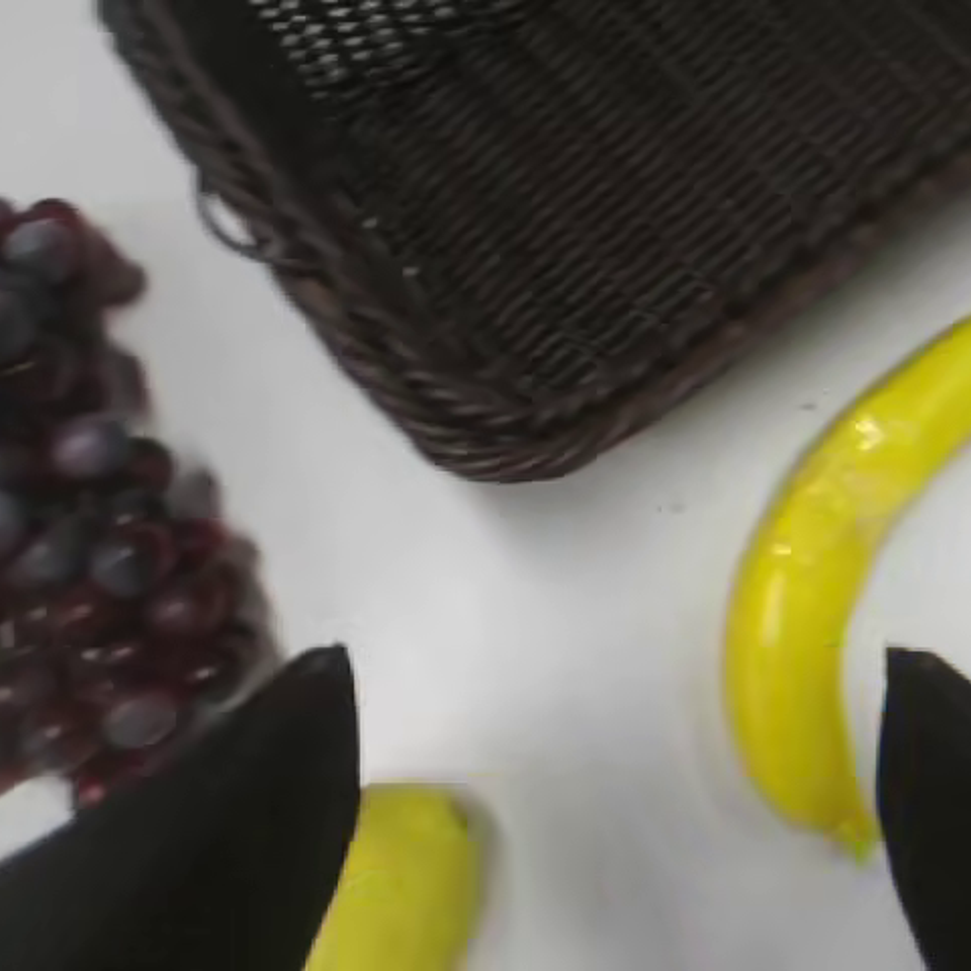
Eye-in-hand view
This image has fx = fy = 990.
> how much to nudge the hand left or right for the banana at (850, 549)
Should be 7.4 centimeters right.
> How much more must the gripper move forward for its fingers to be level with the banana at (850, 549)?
Roughly 17.7 centimeters.
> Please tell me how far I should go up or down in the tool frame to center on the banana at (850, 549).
You'd move 6.2 centimeters down.
